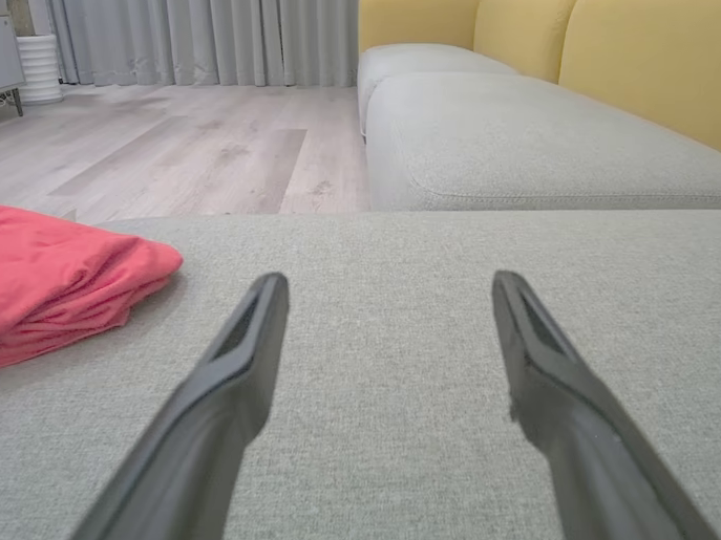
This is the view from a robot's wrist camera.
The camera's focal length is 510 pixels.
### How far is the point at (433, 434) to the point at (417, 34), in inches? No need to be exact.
112

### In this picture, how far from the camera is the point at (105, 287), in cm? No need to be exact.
29

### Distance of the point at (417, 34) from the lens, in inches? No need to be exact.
107

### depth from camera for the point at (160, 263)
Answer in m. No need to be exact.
0.33

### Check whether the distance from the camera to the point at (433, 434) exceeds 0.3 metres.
No.

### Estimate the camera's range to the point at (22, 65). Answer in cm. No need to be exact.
276

